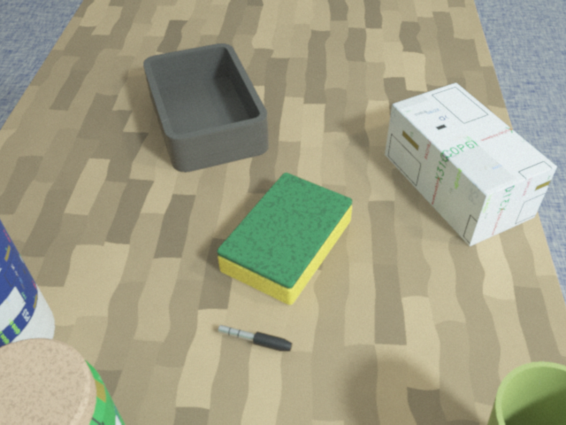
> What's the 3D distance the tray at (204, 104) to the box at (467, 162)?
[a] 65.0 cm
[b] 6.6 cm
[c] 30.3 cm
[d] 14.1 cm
[c] 30.3 cm
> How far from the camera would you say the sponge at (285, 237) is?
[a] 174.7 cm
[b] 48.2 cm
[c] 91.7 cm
[b] 48.2 cm
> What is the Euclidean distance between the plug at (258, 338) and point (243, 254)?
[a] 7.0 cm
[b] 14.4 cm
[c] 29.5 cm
[a] 7.0 cm
